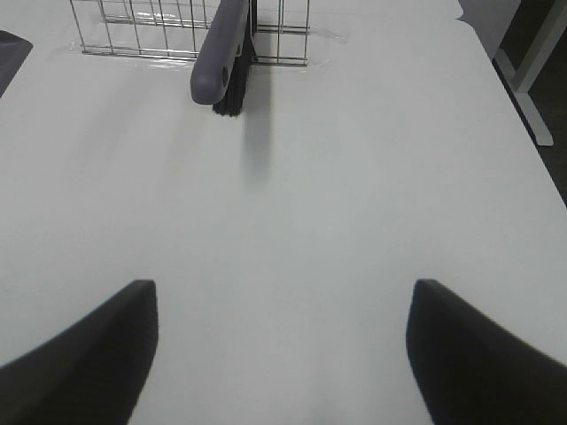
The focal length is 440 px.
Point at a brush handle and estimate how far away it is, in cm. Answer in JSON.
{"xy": [221, 48], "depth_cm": 39.8}
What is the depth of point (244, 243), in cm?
40.7
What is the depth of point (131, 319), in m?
0.099
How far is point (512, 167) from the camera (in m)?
0.487
